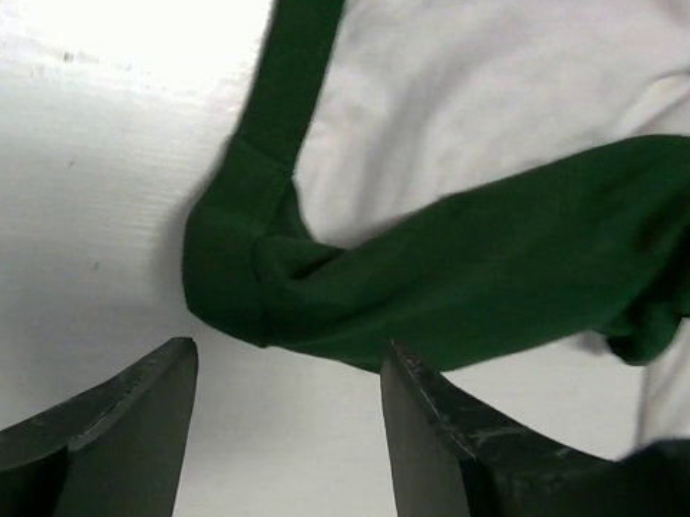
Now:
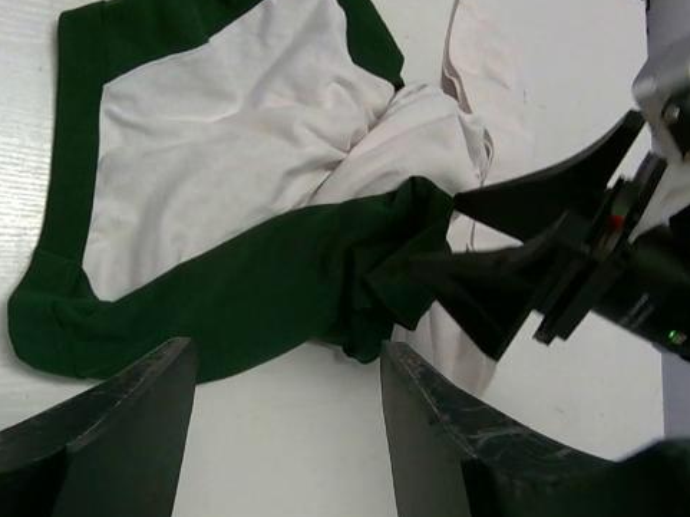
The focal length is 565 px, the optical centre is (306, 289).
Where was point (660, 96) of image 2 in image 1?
moved
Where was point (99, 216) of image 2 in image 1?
[332, 96]
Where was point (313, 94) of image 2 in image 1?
out of view
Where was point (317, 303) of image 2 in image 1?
[615, 292]
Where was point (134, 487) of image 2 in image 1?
on the gripper
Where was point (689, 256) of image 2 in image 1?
out of view
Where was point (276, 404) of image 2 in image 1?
[493, 394]
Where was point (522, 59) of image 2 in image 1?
out of view
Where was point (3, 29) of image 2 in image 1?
out of view
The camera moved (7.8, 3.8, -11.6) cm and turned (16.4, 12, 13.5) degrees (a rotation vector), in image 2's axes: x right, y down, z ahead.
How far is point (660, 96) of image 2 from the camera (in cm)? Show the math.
Match in image 1: it moved, so can't triangulate
Depth by eye: about 22.0 cm
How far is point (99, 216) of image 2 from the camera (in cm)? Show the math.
Match in image 1: (332, 96)
Lens distortion: small
Without the rotation = (332, 96) rotated by (-16.4, -12, -13.5) degrees = (189, 275)
Shift in x = 189 - 99 = 90 px
Pixels from centre = 189 - 306 = -117 px
Depth = (focal length * move right - pixels from centre * move ahead) / shift = (565 * 7.8 - (-117) * (-11.6)) / 90 = (4407 - 1357.2) / 90 = 3049.8 / 90 = 33.9 cm
